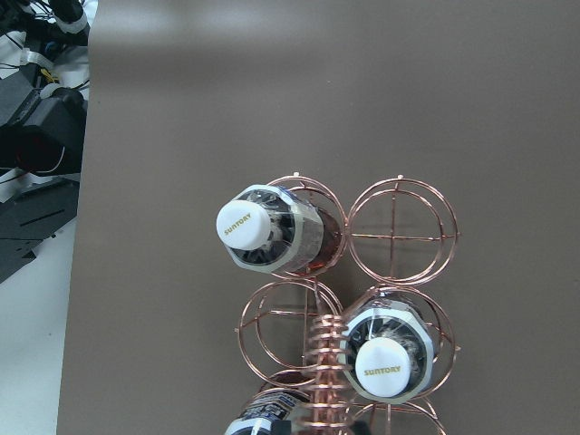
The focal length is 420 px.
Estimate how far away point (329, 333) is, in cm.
28.3
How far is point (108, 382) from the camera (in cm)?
48.2
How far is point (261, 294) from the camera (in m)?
0.473
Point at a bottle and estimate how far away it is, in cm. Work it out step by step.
Pixel: (273, 231)
Endpoints: (255, 270), (296, 196)
Span in the image = √((296 − 255)² + (270 − 196)²) = 85 px
Physical span ≈ 6.2 cm
Distance = focal length × physical span / span in the image = 420 × 6.2 / 85 = 30.6 cm
